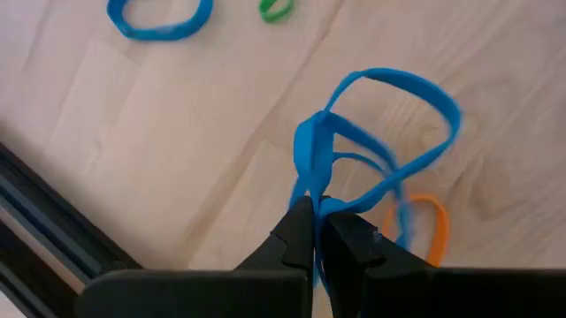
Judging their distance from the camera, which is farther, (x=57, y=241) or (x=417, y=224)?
(x=57, y=241)

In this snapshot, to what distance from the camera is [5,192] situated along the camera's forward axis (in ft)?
0.628

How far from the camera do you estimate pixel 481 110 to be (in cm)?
13.1

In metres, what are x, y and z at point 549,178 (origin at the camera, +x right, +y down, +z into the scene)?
(0.117, 0.008, 0.126)

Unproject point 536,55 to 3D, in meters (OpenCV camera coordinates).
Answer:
(0.110, -0.047, 0.125)

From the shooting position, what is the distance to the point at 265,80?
157mm

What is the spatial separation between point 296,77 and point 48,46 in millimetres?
180

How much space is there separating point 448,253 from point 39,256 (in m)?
0.246

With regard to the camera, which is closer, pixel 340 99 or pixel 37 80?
pixel 340 99

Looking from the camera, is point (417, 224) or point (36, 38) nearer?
point (417, 224)

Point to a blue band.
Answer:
(380, 140)

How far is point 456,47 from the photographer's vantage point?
133 millimetres

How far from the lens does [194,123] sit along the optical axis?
0.170 metres

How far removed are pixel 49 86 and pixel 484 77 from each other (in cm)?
26.5

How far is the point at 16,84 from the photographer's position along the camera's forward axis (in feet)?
0.677

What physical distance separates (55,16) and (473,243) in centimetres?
28.9

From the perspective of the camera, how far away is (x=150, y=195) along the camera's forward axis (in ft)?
0.594

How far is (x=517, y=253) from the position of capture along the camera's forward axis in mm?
130
